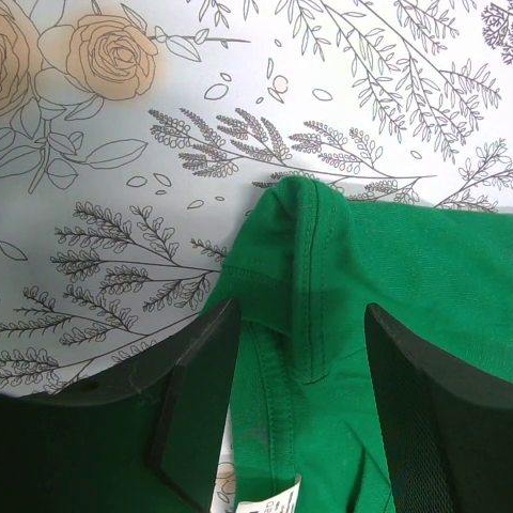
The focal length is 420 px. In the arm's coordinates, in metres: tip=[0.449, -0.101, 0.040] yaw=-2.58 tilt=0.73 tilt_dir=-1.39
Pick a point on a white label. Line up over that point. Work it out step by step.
White label: pixel (285, 497)
Going straight down, the gripper lands at: (291, 304)
Error right in the picture ≈ -0.002 m
Error up in the picture ≈ -0.086 m
Picture right, in the arm's axes = (cos(yaw), sin(yaw)) = (cos(-2.58), sin(-2.58)) = (-0.846, -0.533)
Picture up, in the arm's axes = (-sin(yaw), cos(yaw)) = (0.533, -0.846)
Move = error right * picture right + error up * picture up = -0.002 * (-0.846, -0.533) + (-0.086) * (0.533, -0.846) = (-0.044, 0.074) m
Target = tip + move = (0.449, -0.101) + (-0.044, 0.074) = (0.405, -0.027) m
Distance to move = sqrt((-0.044)^2 + 0.074^2) = 0.086 m
Lined up before the move (within 0.02 m)? 0.086 >= 0.02, so no
